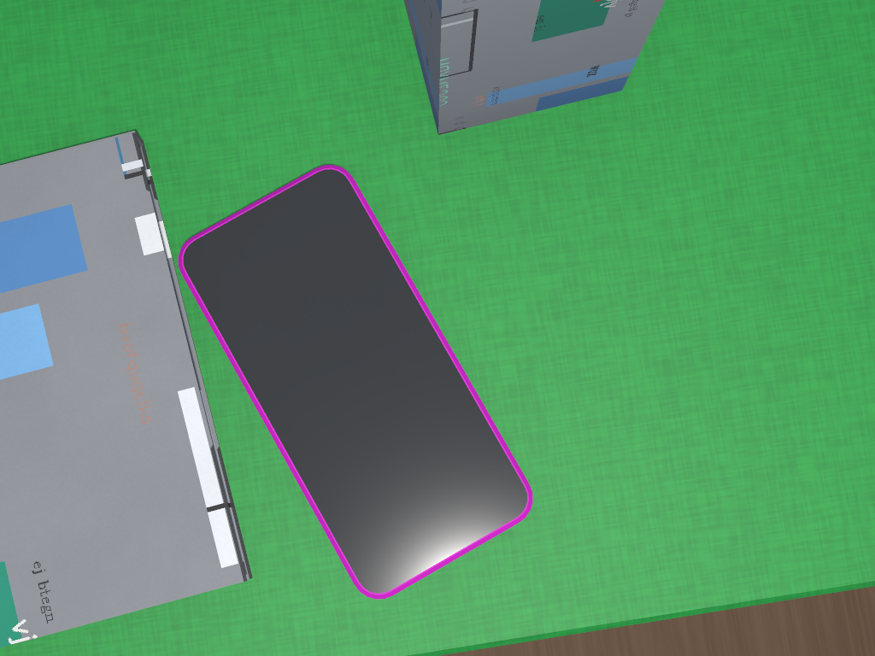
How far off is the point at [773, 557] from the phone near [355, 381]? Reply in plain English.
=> The distance is about 157 mm.
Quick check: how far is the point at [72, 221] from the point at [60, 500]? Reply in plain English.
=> It comes to 95 mm.
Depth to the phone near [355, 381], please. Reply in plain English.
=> Maybe 483 mm.
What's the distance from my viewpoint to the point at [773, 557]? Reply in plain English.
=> Around 485 mm.
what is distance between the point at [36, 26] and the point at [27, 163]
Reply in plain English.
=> Approximately 57 mm.
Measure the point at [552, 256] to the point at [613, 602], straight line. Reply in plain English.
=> About 123 mm, straight-line.
